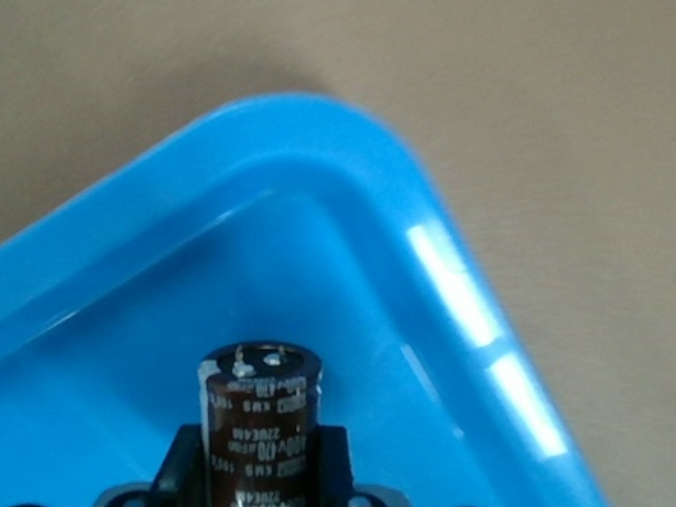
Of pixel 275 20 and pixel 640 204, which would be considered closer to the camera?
pixel 275 20

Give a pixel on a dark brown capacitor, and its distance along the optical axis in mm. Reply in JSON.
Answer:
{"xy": [257, 445], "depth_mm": 132}

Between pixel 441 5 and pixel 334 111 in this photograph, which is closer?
pixel 334 111

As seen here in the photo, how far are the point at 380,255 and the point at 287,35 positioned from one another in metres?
0.062

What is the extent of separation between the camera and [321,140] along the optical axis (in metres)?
0.126

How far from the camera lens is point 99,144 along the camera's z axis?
154 mm

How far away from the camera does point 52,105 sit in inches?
5.94

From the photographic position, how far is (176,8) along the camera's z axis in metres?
0.149

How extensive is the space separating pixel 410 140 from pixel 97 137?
84mm

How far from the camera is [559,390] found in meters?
0.183

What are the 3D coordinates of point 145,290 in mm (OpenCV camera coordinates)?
(-54, 10, 160)

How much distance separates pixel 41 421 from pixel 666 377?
0.188 metres

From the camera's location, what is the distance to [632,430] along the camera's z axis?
0.188 meters

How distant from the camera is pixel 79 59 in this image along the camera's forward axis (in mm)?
149

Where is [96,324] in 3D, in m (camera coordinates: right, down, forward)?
(-0.068, 0.020, 0.160)

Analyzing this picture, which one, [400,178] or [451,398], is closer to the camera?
[400,178]

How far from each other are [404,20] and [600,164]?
0.222 ft

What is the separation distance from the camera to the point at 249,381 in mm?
132
